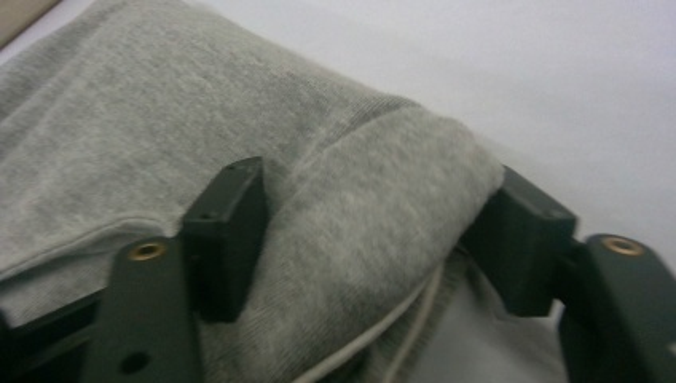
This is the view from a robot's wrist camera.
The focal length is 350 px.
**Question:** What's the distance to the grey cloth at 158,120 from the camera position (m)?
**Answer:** I'd estimate 0.133m.

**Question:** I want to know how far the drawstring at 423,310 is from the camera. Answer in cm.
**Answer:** Estimated at 8.3cm.

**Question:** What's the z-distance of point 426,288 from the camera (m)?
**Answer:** 0.084m.

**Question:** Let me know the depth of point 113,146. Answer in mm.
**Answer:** Around 133mm.

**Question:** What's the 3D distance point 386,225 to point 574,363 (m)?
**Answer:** Somewhere around 0.044m.

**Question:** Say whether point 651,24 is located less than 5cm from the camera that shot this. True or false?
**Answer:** false

